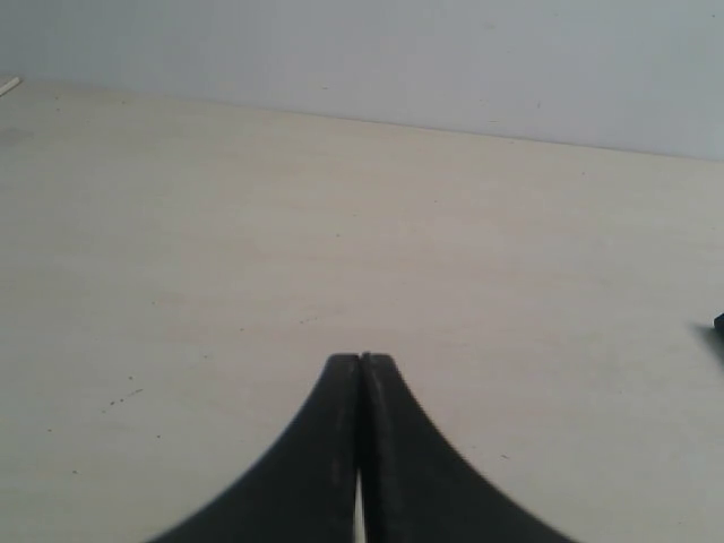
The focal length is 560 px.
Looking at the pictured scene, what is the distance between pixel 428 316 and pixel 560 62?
0.378 m

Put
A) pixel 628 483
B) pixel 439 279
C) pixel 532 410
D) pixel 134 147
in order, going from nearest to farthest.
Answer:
pixel 628 483 → pixel 532 410 → pixel 439 279 → pixel 134 147

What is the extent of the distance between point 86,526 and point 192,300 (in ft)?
0.515

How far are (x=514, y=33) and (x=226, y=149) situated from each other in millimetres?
329

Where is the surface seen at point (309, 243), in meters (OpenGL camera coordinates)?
(-0.041, 0.002, -0.451)

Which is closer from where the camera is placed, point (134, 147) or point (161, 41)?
point (134, 147)

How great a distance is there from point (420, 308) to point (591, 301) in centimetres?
13.5

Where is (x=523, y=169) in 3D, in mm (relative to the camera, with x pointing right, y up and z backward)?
(176, 83, -601)

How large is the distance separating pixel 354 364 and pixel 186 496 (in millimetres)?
207

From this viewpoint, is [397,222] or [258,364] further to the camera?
[397,222]

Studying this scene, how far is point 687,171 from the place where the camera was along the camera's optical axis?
0.635m

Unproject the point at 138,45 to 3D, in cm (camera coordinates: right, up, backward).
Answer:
(-24.7, 22.4, -62.7)

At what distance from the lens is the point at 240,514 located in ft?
0.207

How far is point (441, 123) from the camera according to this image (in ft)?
2.187

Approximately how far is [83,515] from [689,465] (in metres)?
0.317

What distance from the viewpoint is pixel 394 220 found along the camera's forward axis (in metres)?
0.492

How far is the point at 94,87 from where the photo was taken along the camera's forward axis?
0.661 metres

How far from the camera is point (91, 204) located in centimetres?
46.5

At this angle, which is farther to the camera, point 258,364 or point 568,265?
point 568,265

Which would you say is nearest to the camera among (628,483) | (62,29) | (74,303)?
(628,483)

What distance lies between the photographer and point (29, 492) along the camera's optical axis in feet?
0.870

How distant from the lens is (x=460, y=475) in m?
0.074

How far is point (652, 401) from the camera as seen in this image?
13.79 inches
